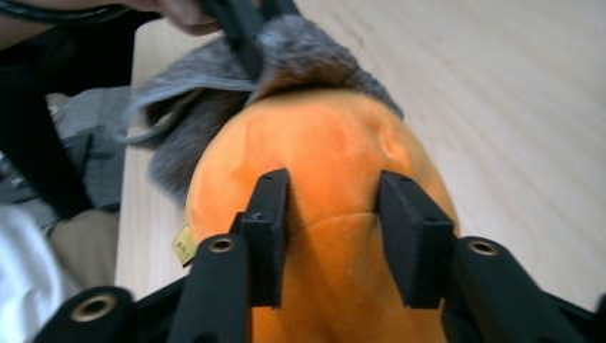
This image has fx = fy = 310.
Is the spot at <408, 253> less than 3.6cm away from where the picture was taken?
No.
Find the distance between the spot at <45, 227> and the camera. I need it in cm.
32.6cm.
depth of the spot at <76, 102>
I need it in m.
1.520m.
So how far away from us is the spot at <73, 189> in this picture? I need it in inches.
17.6in.
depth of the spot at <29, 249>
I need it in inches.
11.0in.
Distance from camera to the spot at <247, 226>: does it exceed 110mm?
No.
